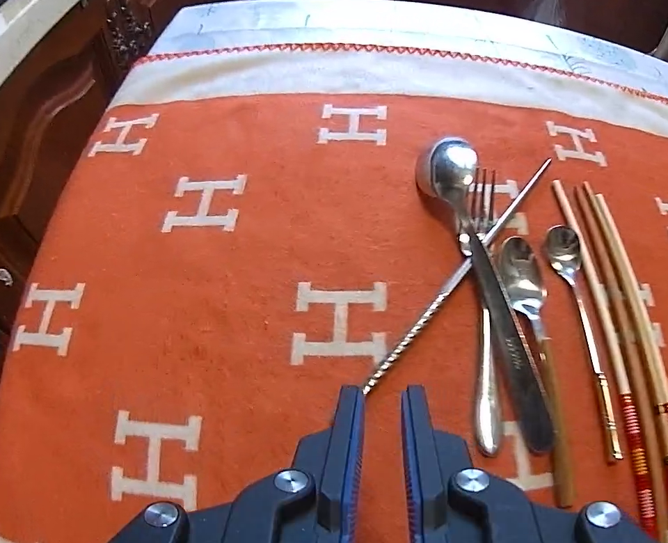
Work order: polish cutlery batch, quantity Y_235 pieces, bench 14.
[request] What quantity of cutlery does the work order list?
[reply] Y_235 pieces
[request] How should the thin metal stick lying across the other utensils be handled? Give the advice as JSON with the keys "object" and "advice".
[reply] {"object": "thin metal stick", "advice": "Grip it firmly near the middle and lift it slowly, as it touches other utensils and may shift them."}
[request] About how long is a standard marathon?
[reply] A standard marathon is about 42.2 kilometres long.
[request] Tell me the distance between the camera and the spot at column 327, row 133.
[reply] about 27.5 cm
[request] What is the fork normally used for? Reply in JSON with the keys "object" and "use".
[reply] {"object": "fork", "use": "picking up and eating food"}
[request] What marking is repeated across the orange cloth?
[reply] The cloth has a repeated pale letter H.
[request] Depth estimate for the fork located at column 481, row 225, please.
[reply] about 23.1 cm
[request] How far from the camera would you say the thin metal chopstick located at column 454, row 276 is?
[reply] about 21.5 cm
